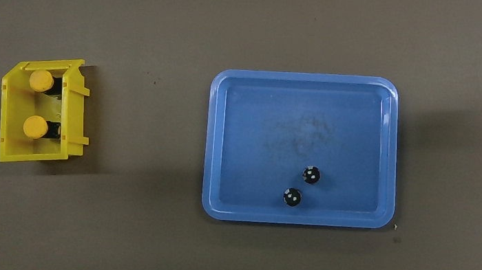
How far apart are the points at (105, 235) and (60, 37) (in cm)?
37.6
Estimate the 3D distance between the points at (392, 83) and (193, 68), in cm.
36.7
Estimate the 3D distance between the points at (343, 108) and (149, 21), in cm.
39.7
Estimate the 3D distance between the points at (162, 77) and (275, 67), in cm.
21.0
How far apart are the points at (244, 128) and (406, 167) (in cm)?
30.0
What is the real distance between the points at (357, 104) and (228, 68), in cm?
24.6
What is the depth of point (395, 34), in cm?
87.8
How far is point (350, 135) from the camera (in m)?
0.850
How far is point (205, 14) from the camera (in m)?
0.883
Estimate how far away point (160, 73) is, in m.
0.874
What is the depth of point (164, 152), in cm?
85.1
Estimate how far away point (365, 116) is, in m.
0.856
